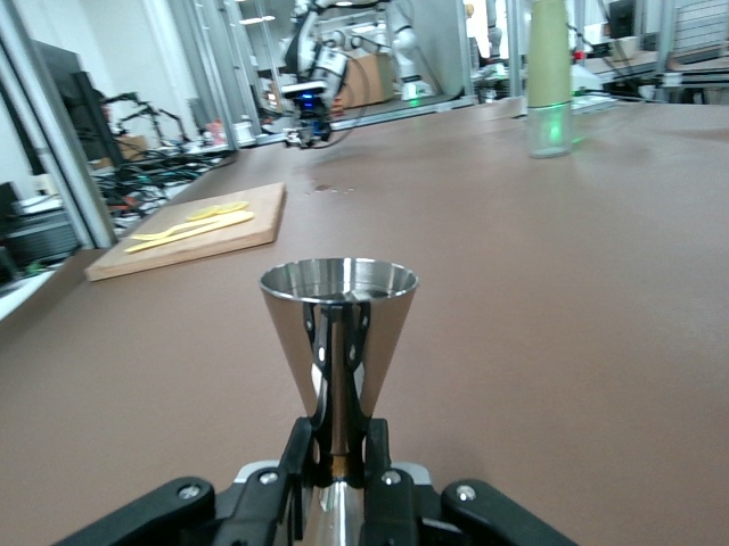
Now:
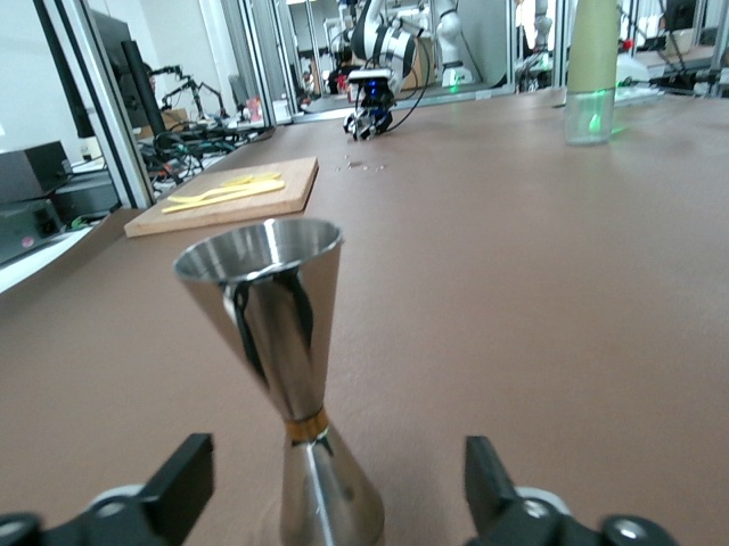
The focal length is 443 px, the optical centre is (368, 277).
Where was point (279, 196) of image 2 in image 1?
[249, 227]
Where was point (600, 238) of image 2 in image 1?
[574, 255]
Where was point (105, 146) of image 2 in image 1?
[61, 185]
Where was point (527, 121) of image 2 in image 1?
[489, 133]
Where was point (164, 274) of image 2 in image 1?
[132, 322]
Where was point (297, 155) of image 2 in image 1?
[263, 181]
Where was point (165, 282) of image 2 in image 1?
[134, 331]
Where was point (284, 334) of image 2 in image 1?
moved
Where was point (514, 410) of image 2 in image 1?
[510, 455]
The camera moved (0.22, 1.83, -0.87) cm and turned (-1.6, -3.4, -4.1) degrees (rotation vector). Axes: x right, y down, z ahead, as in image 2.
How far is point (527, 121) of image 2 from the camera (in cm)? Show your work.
In image 1: (489, 133)
Lens distortion: small
With the camera's turn undone = (489, 133) rotated by (1.6, 3.4, 4.1) degrees = (530, 127)
Parallax in y = 127 − 121 = 6 px, too small to triangulate
Estimated depth ≈ 106.8 cm
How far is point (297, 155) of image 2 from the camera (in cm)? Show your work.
In image 1: (263, 181)
Lens distortion: small
With the camera's turn undone = (263, 181) rotated by (1.6, 3.4, 4.1) degrees = (297, 163)
Parallax in y = 163 − 155 = 8 px, too small to triangulate
Estimated depth ≈ 105.4 cm
